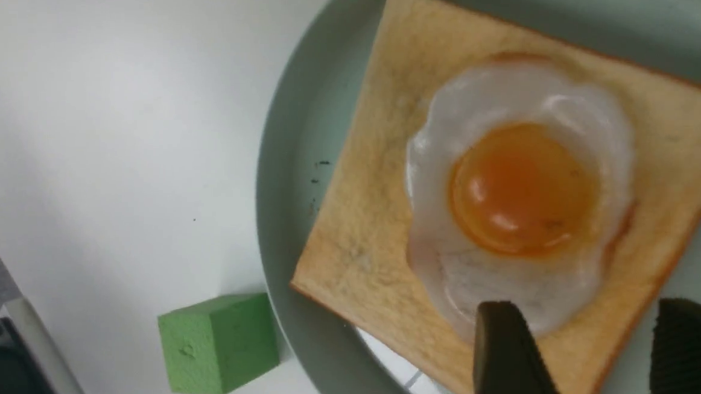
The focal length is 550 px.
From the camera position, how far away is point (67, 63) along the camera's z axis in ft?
1.04

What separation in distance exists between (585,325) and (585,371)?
0.01 metres

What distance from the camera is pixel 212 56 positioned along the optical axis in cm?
25.3

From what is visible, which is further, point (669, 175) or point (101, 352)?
point (101, 352)

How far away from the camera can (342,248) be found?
202 mm

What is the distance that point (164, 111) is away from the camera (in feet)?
0.91

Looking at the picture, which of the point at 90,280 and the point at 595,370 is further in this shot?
the point at 90,280

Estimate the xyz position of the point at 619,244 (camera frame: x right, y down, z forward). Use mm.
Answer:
(74, 13, 149)

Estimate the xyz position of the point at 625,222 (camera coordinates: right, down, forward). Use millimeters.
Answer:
(75, 7, 147)

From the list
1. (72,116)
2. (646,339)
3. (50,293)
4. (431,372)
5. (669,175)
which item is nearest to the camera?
(669,175)

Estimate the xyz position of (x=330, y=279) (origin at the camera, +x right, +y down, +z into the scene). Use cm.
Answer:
(-0.7, 3.1, 20.7)

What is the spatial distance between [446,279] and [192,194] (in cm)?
14.9

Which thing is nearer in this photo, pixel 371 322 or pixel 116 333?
pixel 371 322

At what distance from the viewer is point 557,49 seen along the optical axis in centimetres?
15.2

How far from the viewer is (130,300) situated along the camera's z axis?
31.3 centimetres

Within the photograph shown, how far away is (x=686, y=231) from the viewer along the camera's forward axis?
141mm

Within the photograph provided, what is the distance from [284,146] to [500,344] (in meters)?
0.14

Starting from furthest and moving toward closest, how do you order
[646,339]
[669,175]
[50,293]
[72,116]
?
1. [50,293]
2. [72,116]
3. [646,339]
4. [669,175]

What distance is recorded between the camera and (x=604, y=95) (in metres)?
0.14

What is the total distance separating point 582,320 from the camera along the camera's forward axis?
15.8 centimetres

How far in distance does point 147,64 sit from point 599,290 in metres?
0.23

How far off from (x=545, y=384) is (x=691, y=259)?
0.321ft

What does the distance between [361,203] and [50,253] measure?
0.829 feet
